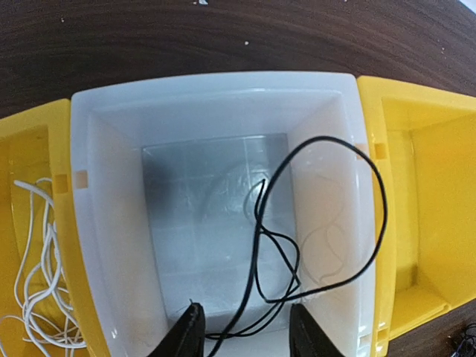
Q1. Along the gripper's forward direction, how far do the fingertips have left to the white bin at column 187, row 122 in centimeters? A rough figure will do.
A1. around 6 cm

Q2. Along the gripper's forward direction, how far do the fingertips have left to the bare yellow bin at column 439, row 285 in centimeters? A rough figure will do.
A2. around 5 cm

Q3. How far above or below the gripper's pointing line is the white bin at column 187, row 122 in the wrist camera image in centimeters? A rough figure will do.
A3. 7 cm up

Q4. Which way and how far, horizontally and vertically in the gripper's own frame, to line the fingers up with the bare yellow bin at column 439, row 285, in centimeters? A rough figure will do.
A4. 16 cm right, 6 cm down

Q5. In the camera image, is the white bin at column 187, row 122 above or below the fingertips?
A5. above

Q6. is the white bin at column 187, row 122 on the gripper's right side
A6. no

